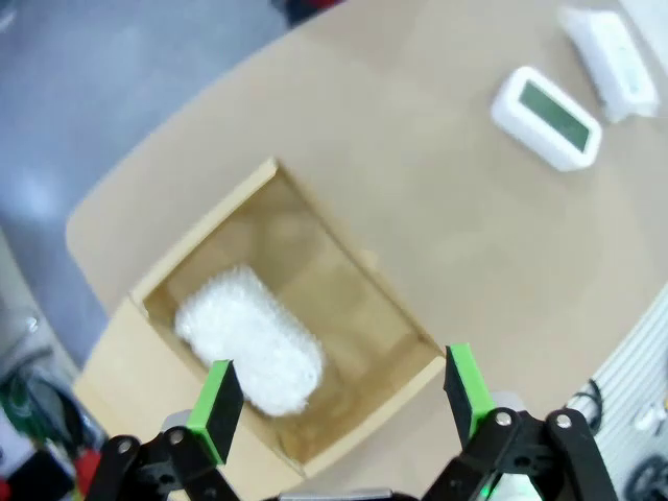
Check whether the distance from the camera to the cardboard box at (355, 303) exceeds 0.2 metres.
A) No
B) Yes
B

Give the depth of the bare white clock at (547, 117) relative to the camera.
A) 0.251 metres
B) 0.368 metres
C) 0.172 metres
B

Is the spot at pixel (647, 332) located more distant from the camera compared to the spot at pixel (124, 245)?
A) Yes
B) No
A

How far does the spot at pixel (387, 220) lie from the point of view of this shot?
A) 0.271 metres
B) 0.410 metres
C) 0.179 metres
B

How much depth separates the spot at pixel (241, 209) from the spot at pixel (44, 399)?
A) 1.250 metres
B) 2.194 metres
C) 0.712 metres
C

Give me the range from the camera to the spot at pixel (132, 276).
A) 0.397 metres
B) 0.801 metres
A

